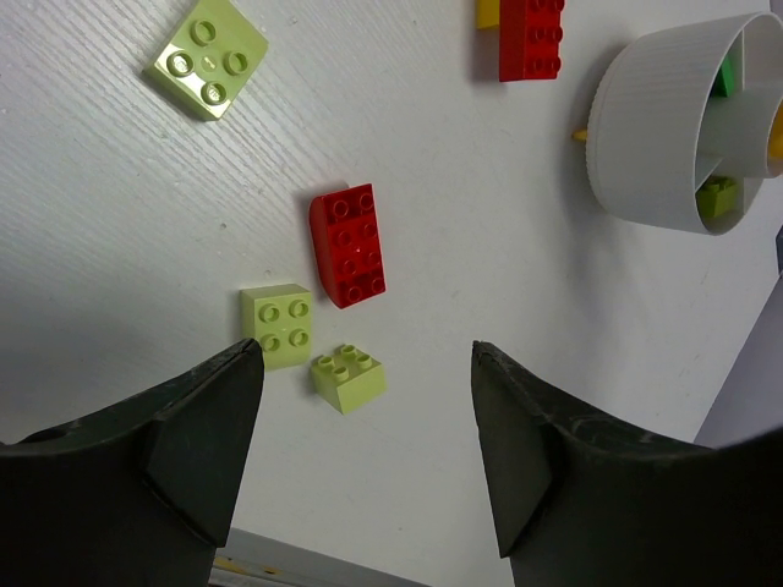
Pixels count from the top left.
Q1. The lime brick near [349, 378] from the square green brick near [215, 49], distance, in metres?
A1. approx. 0.171 m

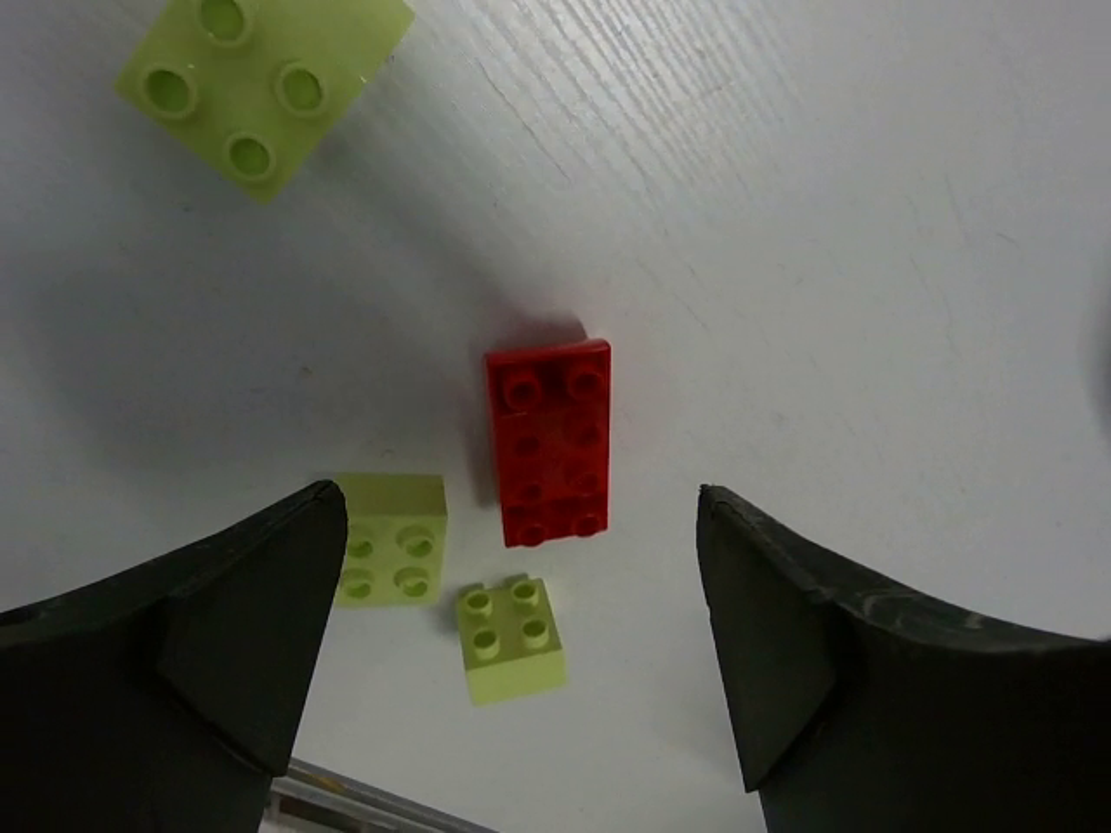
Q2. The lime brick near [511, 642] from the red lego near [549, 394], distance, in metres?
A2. approx. 0.089 m

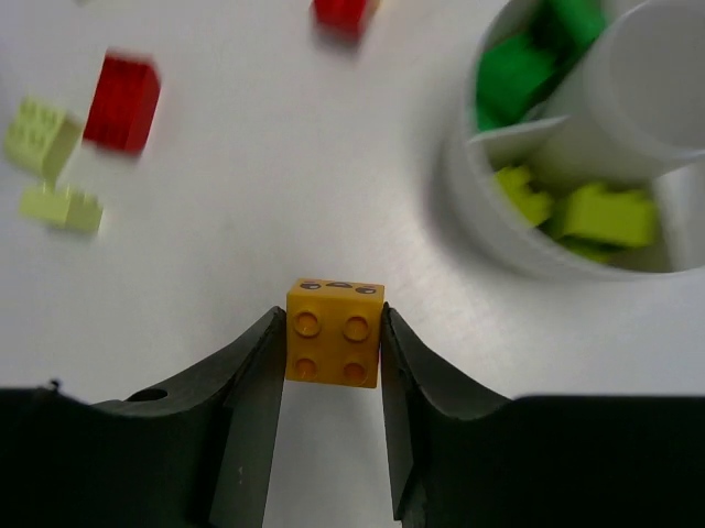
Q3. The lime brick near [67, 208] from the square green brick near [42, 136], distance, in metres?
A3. approx. 0.058 m

